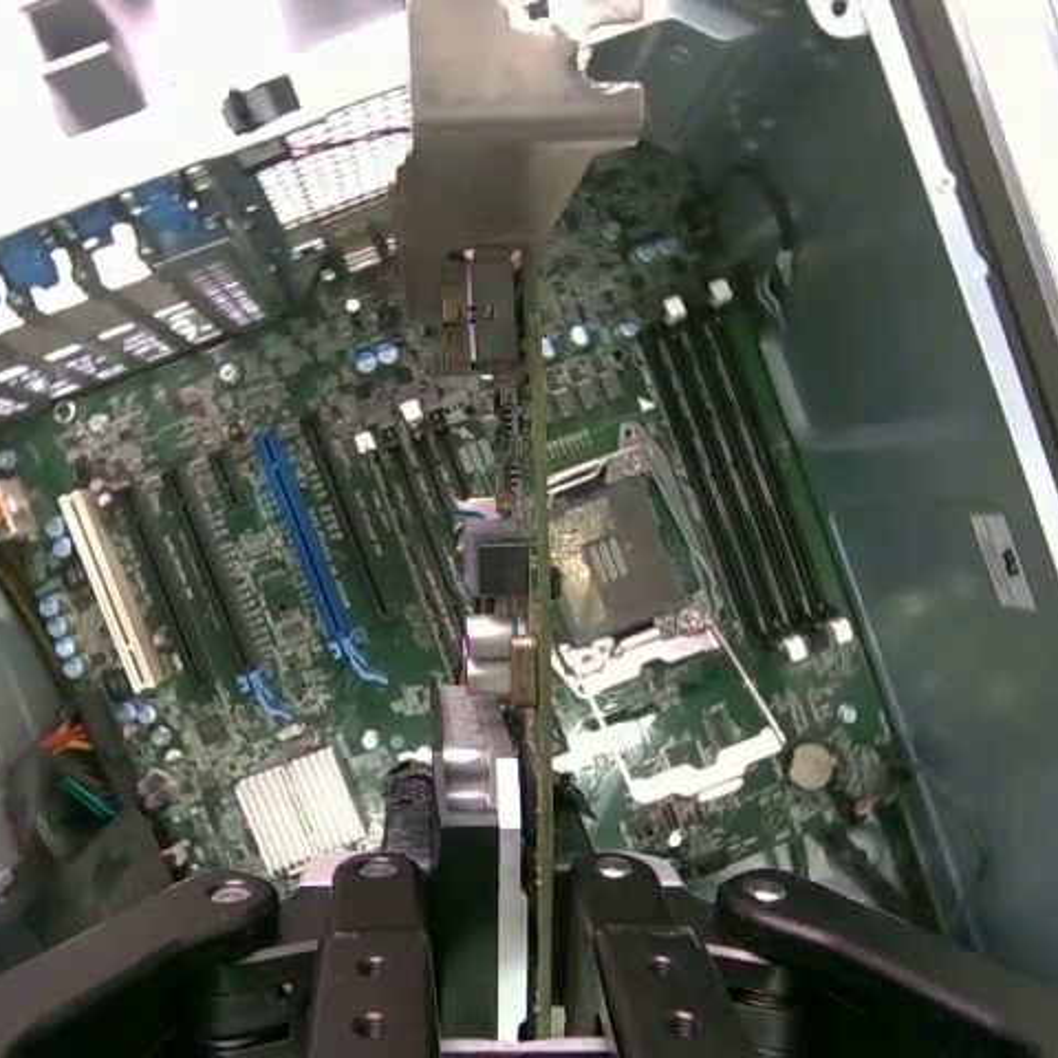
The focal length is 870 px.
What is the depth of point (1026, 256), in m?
0.216
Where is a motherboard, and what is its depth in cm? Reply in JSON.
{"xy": [256, 508], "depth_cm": 36.2}
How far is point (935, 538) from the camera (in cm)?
28.6
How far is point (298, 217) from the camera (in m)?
0.312
